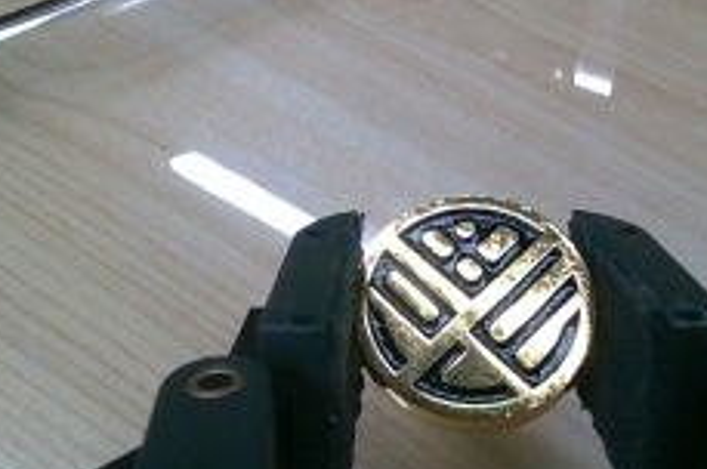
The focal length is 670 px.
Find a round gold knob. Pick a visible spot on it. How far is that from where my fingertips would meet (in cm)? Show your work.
Where the fingertips would meet: at (459, 254), depth ≈ 11.2 cm
Round gold knob: at (476, 316), depth ≈ 7.8 cm
Ahead = object depth − fingertip depth = 7.8 − 11.2 = -3.4 cm
Right of the fingertips ≈ -0.1 cm
Down from the fingertips ≈ 0.5 cm
Total distance = √(ahead² + right² + down²) = √((-3.4)² + (-0.1)² + 0.5²) = 3.4 cm
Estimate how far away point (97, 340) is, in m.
0.138
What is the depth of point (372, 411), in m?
0.126
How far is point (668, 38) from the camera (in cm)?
16.8
